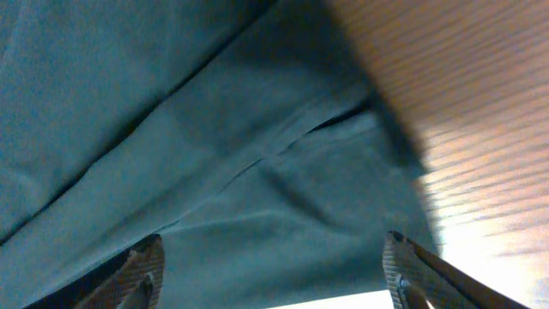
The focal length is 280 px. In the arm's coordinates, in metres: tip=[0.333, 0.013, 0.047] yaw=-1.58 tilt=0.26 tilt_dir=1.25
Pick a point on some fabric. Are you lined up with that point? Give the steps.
Fabric: at (256, 171)
Where the gripper would land: (299, 182)
Error right in the picture ≈ -0.024 m
Error up in the picture ≈ 0.004 m
Picture right, in the arm's axes = (cos(yaw), sin(yaw)) = (cos(-1.58), sin(-1.58)) = (-0.009, -1.000)
Picture up, in the arm's axes = (-sin(yaw), cos(yaw)) = (1.000, -0.009)
Move = error right × picture right + error up × picture up = -0.024 × (-0.009, -1.000) + 0.004 × (1.000, -0.009) = (0.004, 0.024) m
Target = tip + move = (0.333, 0.013) + (0.004, 0.024) = (0.337, 0.037) m
Distance to move = √(0.004² + 0.024²) = 0.024 m
Lined up (within 0.02 m)? 0.024 ≥ 0.02, so no
